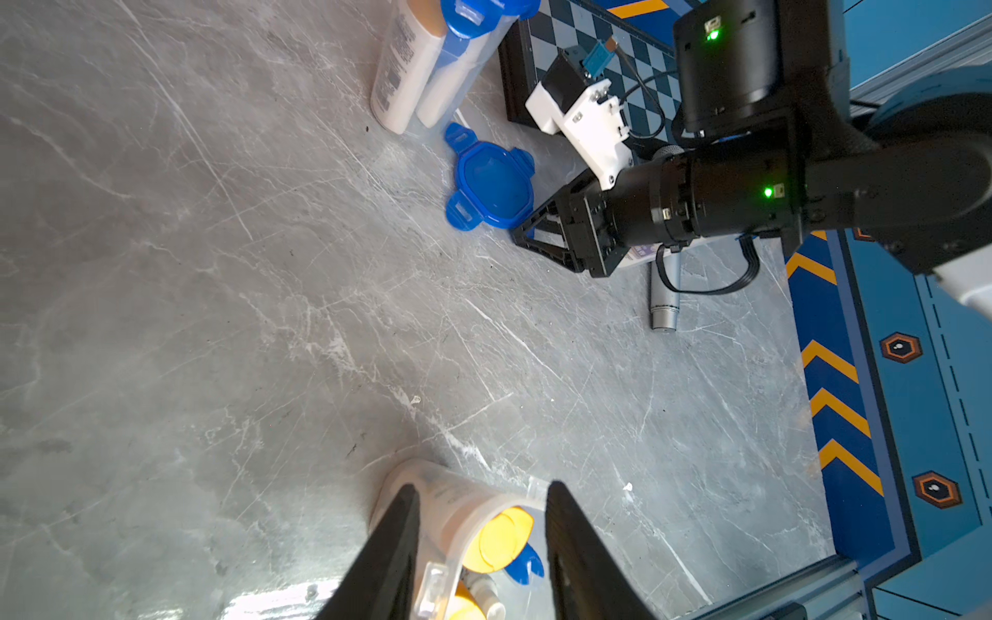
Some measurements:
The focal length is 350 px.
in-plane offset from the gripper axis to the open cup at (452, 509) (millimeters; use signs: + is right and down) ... [-15, 61]
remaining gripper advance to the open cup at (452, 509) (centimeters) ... 3.9
